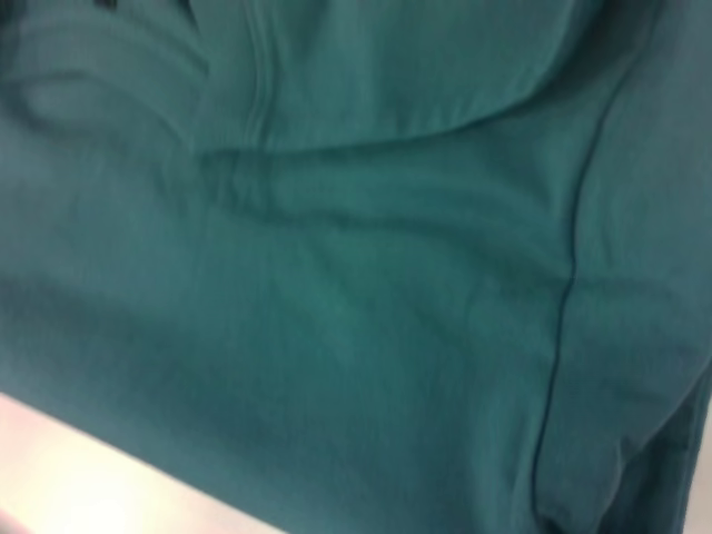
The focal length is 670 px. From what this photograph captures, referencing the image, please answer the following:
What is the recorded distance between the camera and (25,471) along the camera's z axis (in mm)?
354

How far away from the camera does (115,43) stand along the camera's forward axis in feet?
1.000

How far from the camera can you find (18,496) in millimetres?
359

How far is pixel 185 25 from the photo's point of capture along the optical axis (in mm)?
285

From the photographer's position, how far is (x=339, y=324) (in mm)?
266

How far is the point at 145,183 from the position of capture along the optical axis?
298mm

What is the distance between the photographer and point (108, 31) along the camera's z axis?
30.6cm

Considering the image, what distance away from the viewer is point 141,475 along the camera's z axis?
0.311 meters

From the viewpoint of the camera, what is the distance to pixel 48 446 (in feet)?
1.125
